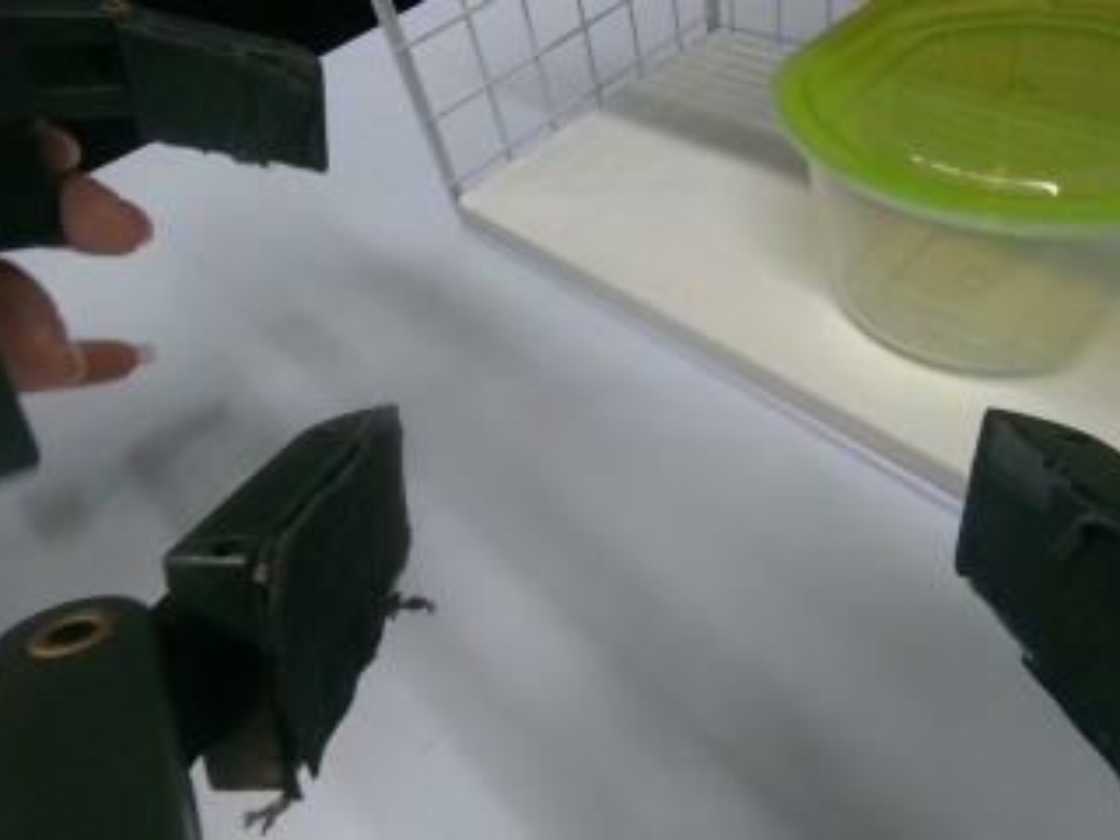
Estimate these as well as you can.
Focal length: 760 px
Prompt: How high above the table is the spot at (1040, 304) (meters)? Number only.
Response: 0.043

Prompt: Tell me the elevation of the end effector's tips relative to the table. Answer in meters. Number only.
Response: 0.080

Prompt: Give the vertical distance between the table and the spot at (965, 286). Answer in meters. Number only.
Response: 0.048

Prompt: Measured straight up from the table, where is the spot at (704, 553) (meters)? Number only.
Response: 0.000

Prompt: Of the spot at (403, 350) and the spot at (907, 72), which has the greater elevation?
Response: spot at (907, 72)

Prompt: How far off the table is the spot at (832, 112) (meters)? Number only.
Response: 0.074

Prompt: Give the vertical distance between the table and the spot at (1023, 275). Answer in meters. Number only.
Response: 0.053

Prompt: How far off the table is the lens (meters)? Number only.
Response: 0.170

